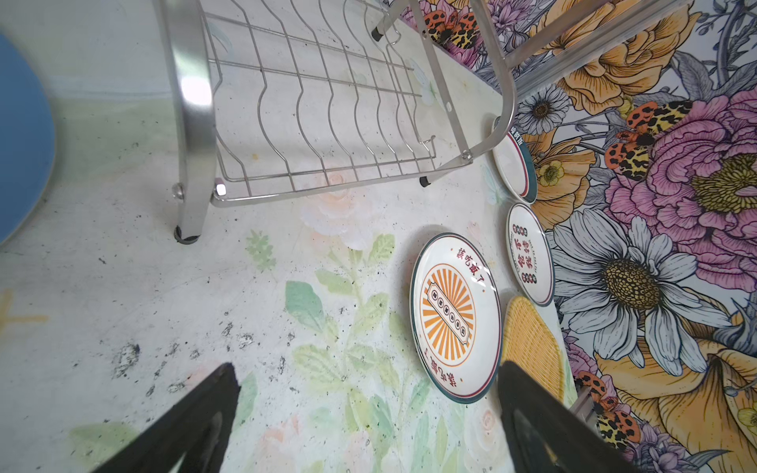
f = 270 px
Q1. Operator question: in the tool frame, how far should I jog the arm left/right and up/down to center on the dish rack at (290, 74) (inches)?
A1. left: 3.5 inches, then up: 3.9 inches

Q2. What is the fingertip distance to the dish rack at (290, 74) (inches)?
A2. 11.9 inches

